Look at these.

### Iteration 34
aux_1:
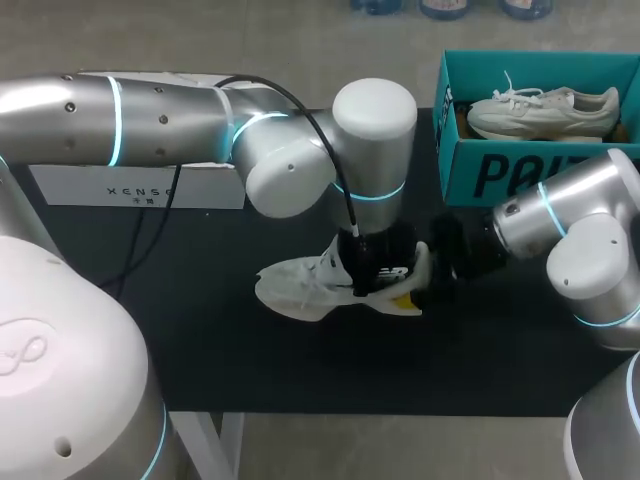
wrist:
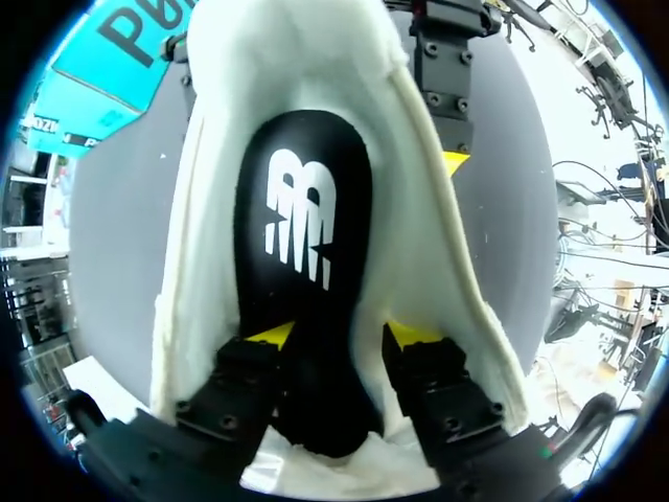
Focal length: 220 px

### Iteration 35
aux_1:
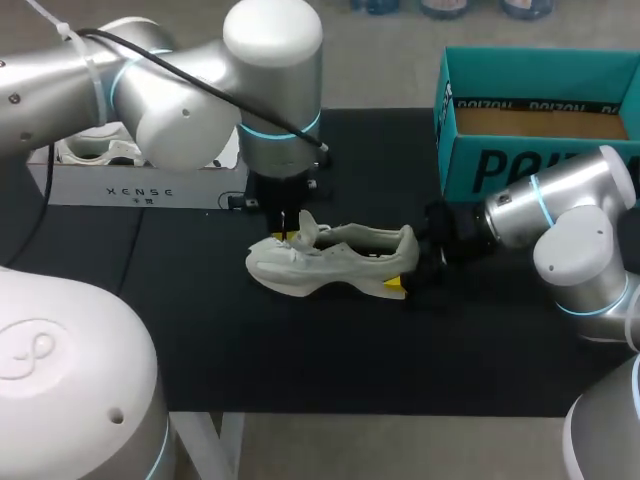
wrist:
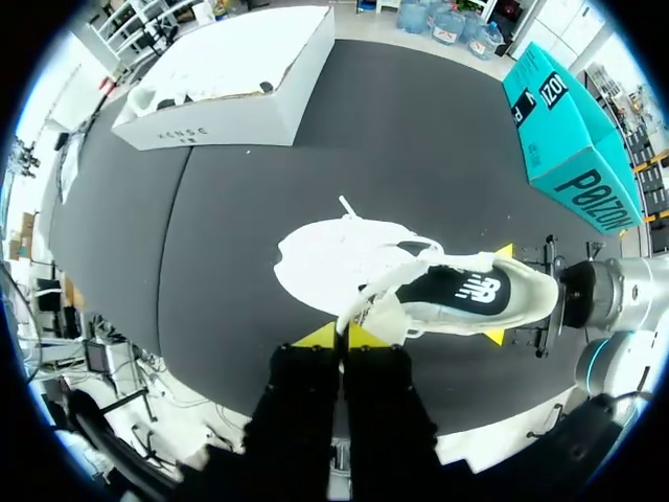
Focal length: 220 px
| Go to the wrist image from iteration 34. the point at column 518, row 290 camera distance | 127 mm |
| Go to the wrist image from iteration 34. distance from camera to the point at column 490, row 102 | 120 mm |
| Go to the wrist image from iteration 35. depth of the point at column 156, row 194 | 276 mm |
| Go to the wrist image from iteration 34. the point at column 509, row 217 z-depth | 125 mm |
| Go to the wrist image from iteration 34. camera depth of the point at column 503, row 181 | 123 mm |
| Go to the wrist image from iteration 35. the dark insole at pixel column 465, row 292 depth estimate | 205 mm |
